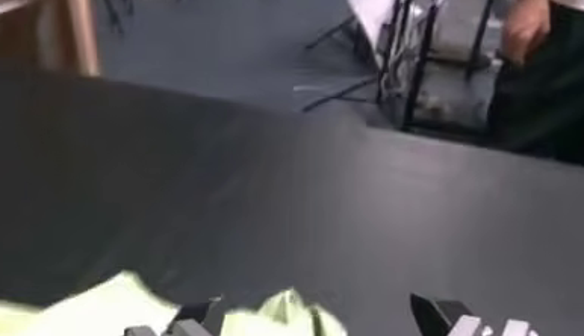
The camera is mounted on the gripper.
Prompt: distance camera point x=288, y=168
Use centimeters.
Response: Approximately 51.8 cm.

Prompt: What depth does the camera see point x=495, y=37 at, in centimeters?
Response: Depth: 393.8 cm.

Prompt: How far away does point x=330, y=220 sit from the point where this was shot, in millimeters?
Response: 451 mm, roughly.

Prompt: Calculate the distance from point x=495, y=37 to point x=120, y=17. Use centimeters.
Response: approx 286.4 cm

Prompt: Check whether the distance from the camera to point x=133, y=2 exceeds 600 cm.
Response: no

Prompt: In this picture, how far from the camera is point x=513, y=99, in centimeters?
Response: Point x=513, y=99 sits about 101.8 cm away.

